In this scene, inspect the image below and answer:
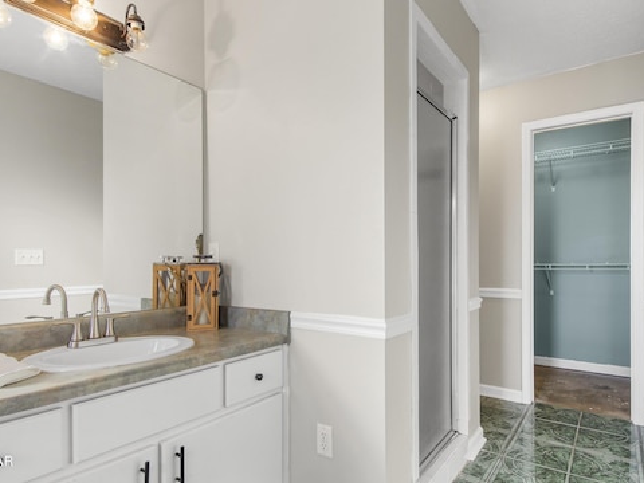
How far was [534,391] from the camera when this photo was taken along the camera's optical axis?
3.37 meters

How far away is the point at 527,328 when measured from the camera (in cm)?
313

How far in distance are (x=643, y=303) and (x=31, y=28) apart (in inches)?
143

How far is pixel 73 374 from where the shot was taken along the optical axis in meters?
1.23

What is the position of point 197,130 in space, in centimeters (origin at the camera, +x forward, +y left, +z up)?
(213, 61, 55)

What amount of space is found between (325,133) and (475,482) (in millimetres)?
1912

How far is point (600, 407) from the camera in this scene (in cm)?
298

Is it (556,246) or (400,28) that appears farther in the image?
(556,246)

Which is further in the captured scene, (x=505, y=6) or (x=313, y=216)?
(x=505, y=6)

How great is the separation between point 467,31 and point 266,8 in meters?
1.25

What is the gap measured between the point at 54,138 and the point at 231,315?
1010 mm

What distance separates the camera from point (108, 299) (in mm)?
1822

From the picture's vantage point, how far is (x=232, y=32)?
2060 mm

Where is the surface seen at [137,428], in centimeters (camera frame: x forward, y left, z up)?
(130, 55, -56)

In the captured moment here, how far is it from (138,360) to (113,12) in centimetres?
146

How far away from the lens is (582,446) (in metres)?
2.38

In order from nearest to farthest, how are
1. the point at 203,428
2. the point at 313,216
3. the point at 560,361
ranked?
1. the point at 203,428
2. the point at 313,216
3. the point at 560,361

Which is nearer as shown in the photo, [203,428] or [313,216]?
[203,428]

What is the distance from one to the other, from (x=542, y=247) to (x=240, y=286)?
355 centimetres

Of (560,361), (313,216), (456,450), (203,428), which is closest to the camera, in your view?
(203,428)

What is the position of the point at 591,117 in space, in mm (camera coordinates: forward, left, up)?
(2898, -2002, 924)

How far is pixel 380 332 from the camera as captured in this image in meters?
1.56

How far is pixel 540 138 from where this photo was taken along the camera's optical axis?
4.18 metres
